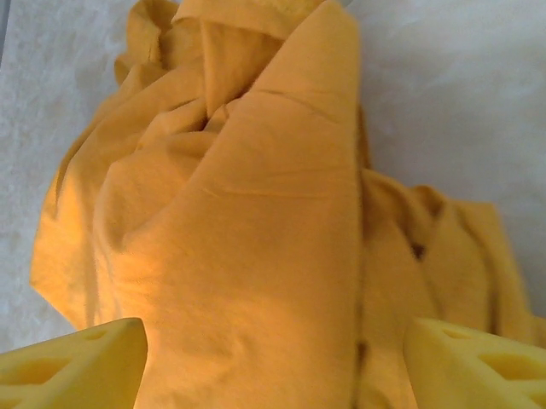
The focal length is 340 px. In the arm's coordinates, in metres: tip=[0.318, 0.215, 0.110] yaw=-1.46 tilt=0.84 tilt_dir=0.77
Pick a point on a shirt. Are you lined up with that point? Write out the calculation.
Shirt: pixel (256, 204)
Spot straight below the gripper: (332, 318)
Offset right in the image ≈ -0.026 m
Offset up in the image ≈ 0.044 m
Image right, in the arm's axes = (cos(yaw), sin(yaw)) = (cos(-1.46), sin(-1.46)) = (0.111, -0.994)
Image up, in the arm's axes = (-sin(yaw), cos(yaw)) = (0.994, 0.111)
Move = offset right · image right + offset up · image up = -0.026 · (0.111, -0.994) + 0.044 · (0.994, 0.111) = (0.041, 0.031) m
Goal = tip + move = (0.318, 0.215) + (0.041, 0.031) = (0.359, 0.246) m
Length of the move = √(0.041² + 0.031²) = 0.051 m
Lined up (within 0.02 m)? 0.051 ≥ 0.02, so no
